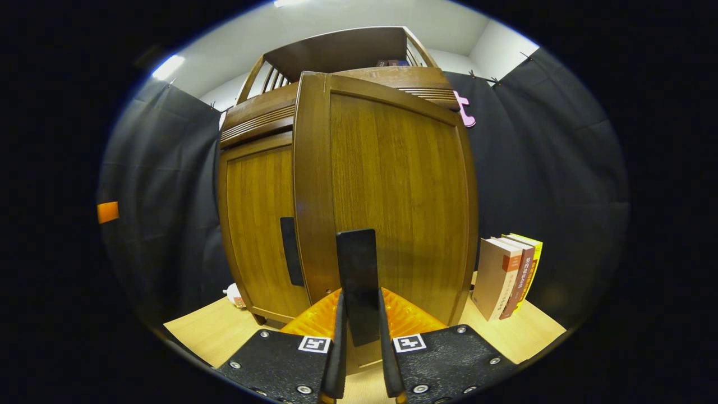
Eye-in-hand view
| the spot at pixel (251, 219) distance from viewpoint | 347 mm |
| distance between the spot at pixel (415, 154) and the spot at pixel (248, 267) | 456 mm |
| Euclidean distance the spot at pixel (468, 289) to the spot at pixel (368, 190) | 335 mm |
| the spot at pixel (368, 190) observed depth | 178 mm |
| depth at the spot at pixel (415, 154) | 203 mm |
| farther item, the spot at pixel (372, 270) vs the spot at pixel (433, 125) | the spot at pixel (433, 125) |
